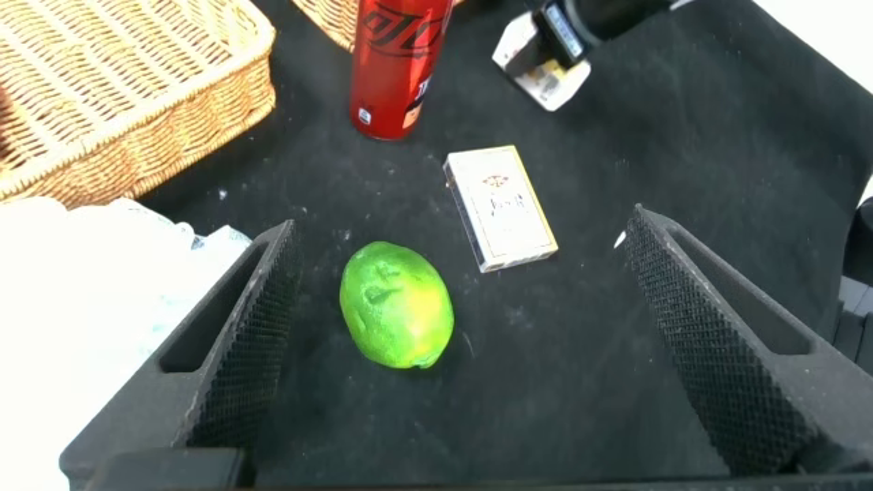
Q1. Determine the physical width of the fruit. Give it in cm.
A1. 6.7

